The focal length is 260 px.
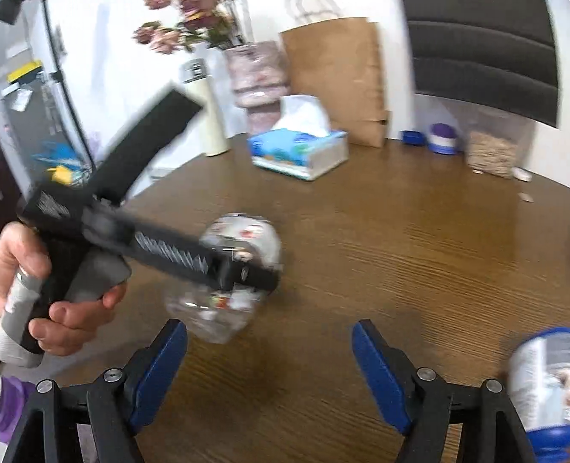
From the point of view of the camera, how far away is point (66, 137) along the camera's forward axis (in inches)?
68.58

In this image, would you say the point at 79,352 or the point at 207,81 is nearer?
the point at 79,352

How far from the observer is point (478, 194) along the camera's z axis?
302 mm

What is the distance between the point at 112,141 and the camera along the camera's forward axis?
126.7 cm

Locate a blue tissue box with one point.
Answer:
[299,153]

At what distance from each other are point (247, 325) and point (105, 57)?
1407 millimetres

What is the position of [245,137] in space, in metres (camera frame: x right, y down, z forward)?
(-0.103, -0.253, 0.663)

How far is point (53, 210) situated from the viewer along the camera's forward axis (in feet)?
0.302

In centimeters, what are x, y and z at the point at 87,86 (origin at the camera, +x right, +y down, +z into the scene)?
(-116.6, -92.0, 106.7)

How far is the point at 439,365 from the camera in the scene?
14.5 cm

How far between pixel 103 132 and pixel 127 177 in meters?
1.683

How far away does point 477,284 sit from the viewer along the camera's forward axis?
0.627 ft

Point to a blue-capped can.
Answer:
(551, 384)

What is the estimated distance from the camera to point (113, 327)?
8.54 inches

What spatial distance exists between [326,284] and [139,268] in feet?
0.745

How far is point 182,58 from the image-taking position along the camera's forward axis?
2.209 feet

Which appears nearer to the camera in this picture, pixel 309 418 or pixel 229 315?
pixel 309 418

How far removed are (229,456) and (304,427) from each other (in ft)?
0.175

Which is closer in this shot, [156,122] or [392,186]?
[156,122]
